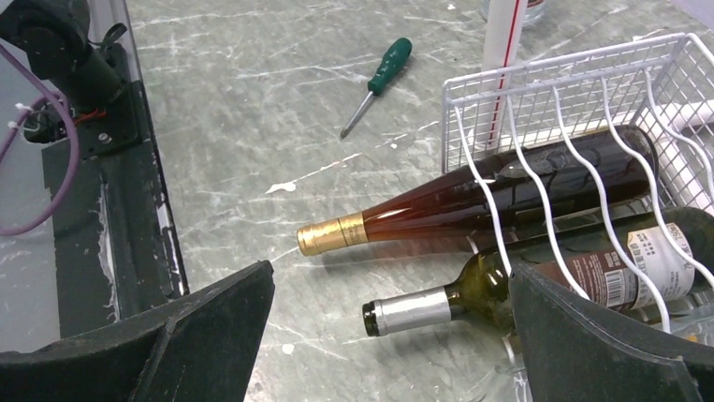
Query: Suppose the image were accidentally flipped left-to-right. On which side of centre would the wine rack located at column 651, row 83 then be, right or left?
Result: Left
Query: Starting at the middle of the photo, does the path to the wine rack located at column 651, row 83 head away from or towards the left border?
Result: Away from
